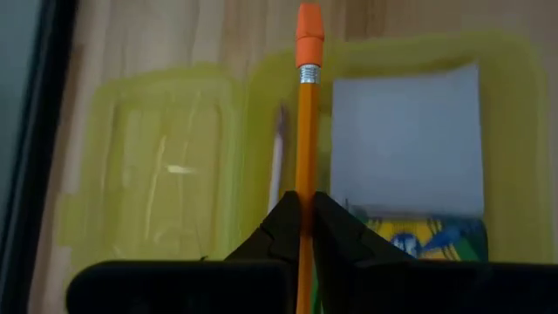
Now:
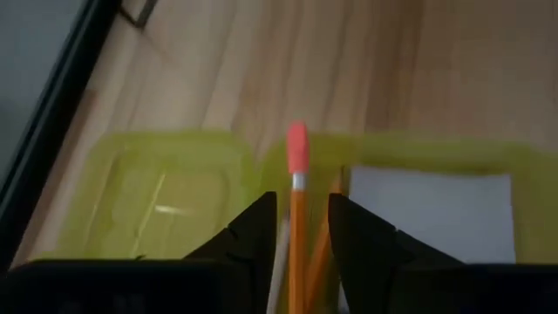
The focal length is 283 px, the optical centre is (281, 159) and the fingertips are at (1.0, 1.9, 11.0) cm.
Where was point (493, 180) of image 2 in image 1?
[462, 72]
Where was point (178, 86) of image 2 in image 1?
[162, 24]
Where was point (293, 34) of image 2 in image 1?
out of view
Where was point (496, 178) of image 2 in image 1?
[465, 69]
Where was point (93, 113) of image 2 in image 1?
[85, 65]
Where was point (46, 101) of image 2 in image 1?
[37, 62]
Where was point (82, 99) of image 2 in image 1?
[71, 53]
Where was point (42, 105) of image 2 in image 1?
[34, 68]
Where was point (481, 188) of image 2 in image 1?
[451, 83]
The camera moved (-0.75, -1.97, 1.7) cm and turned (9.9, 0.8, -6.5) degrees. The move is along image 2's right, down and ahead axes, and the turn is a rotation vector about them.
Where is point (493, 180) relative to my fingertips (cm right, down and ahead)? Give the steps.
In image 1: (462, 72)
Lens distortion: small
Corrected for the turn = (462, 72) rotated by (-9.9, -0.8, 6.5) degrees = (457, 143)
Disparity in y = 143 − 180 = -37 px
Pixels from centre = 143 − 159 = -16 px
Depth = (focal length × move down − pixels from centre × move ahead) / disparity = (283 × (-1.97) − (-16) × 1.7) / (-37) = (-557.51 − (-27.2)) / (-37) = -530.31 / (-37) = 14.3 cm
Right of the camera = (x − centre x) × depth / focal length = (493 − 281) × 14.3 / 283 = 10.7 cm
Down from the camera = (y − centre y) × depth / focal length = (180 − 159) × 14.3 / 283 = 1.1 cm
Offset = (right, down, depth) − fingertips = (10.7, 1.1, 14.3) − (1.0, 1.9, 11.0) = (9.7, -0.8, 3.3) cm
Between the fingers? no
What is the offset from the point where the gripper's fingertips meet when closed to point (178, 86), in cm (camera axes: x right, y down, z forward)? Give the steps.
In image 1: (162, 24)
Lens distortion: small
Corrected for the turn = (162, 24) rotated by (-9.9, -0.8, 6.5) degrees = (178, 68)
Disparity in y = 68 − 86 = -18 px
Pixels from centre = 68 − 159 = -91 px
Depth = (focal length × move down − pixels from centre × move ahead) / disparity = (283 × (-1.97) − (-91) × 1.7) / (-18) = (-557.51 − (-154.7)) / (-18) = -402.81 / (-18) = 22.4 cm
Right of the camera = (x − centre x) × depth / focal length = (178 − 281) × 22.4 / 283 = -8.2 cm
Down from the camera = (y − centre y) × depth / focal length = (86 − 159) × 22.4 / 283 = -5.8 cm
Offset = (right, down, depth) − fingertips = (-8.2, -5.8, 22.4) − (1.0, 1.9, 11.0) = (-9.2, -7.7, 11.4) cm
Between the fingers? no
